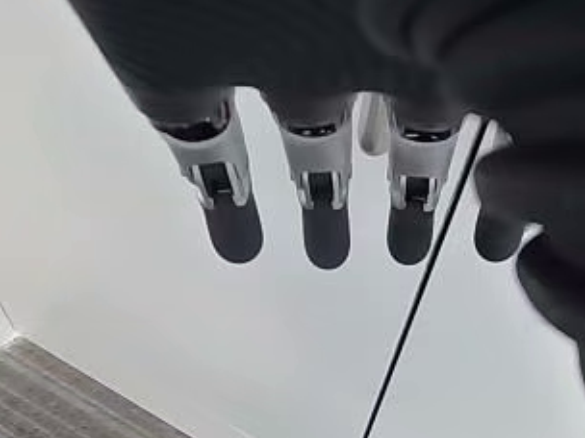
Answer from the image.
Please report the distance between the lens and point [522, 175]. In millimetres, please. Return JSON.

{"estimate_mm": 67}

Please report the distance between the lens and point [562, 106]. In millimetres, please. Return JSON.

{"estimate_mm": 59}

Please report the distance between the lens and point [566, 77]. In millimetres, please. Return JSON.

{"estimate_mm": 57}

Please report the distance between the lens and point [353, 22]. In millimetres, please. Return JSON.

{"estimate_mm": 79}

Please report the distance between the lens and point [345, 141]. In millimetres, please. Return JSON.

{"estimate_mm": 173}

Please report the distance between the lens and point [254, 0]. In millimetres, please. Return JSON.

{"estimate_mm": 81}

